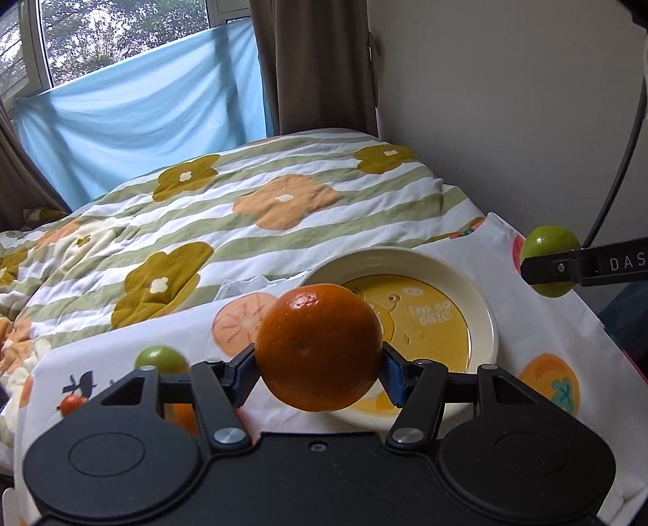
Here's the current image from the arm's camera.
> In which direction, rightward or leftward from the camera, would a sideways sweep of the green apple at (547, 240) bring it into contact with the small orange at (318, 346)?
Leftward
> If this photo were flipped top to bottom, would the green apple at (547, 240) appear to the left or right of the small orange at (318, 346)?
Right
